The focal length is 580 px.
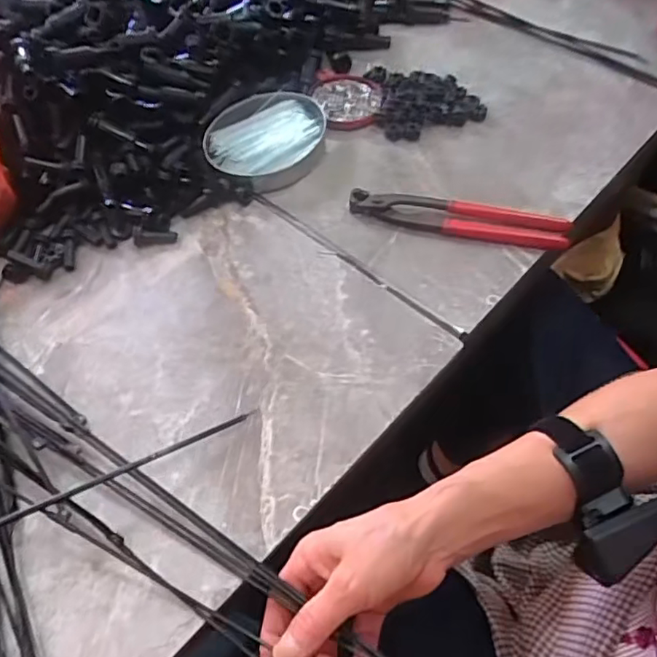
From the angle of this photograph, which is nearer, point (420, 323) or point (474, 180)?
point (420, 323)

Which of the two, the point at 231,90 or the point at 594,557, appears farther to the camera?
the point at 231,90

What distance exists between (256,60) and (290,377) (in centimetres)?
37.5

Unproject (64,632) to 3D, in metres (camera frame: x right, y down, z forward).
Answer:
(-0.166, 0.191, 0.362)

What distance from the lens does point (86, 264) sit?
53.2 cm

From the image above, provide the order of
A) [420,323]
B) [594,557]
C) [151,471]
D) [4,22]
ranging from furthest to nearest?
1. [4,22]
2. [420,323]
3. [151,471]
4. [594,557]

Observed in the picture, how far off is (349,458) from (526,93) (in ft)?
1.531

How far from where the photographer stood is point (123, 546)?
1.261ft

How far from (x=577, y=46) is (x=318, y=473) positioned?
60.3cm

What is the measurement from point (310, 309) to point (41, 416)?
0.743 ft

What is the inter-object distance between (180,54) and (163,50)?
0.69 inches

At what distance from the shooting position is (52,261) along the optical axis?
1.714ft

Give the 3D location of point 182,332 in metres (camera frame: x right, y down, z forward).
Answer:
(-0.123, 0.003, 0.488)

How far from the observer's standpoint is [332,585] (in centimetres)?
34.4

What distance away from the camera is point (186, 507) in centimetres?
40.5

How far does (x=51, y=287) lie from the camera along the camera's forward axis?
0.519 metres

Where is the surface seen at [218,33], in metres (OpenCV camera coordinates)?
(-0.115, -0.310, 0.609)

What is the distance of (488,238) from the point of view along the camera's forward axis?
530 millimetres

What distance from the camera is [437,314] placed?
492 millimetres

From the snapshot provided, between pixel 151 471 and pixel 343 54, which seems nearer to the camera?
pixel 151 471

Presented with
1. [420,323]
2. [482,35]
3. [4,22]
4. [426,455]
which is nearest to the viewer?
[420,323]

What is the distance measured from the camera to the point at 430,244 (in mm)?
529

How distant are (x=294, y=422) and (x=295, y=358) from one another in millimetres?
56
